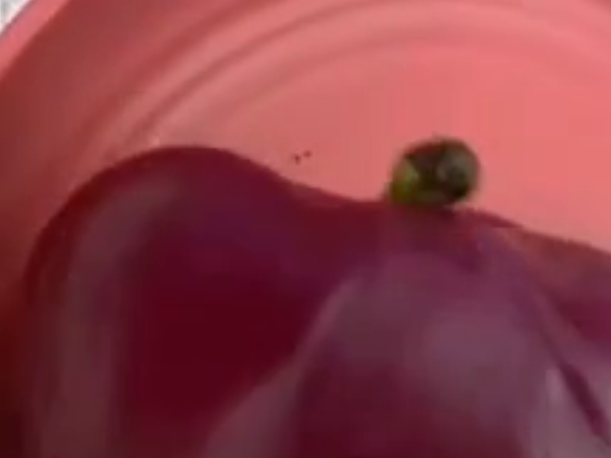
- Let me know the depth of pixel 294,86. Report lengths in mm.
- approx. 121 mm
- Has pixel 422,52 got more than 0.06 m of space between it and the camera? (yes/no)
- yes
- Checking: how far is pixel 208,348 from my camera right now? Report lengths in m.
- approx. 0.069 m
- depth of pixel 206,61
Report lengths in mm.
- approx. 109 mm
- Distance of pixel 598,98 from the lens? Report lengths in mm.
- approx. 150 mm
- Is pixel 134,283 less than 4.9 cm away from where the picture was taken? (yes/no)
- no
